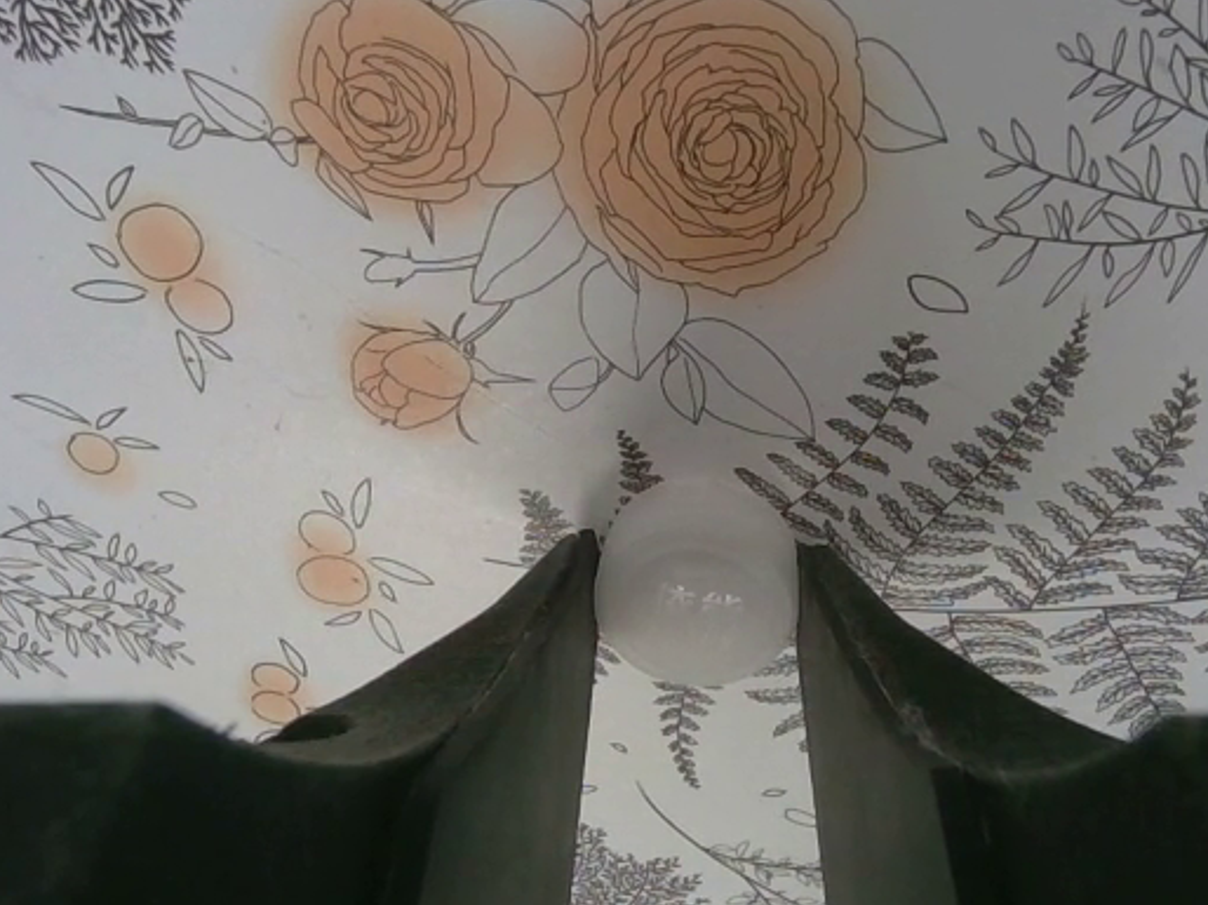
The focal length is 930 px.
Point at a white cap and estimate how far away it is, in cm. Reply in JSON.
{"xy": [699, 581], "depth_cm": 13.4}
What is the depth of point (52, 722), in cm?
3.5
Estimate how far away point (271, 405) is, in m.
0.143
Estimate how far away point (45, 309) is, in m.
0.137
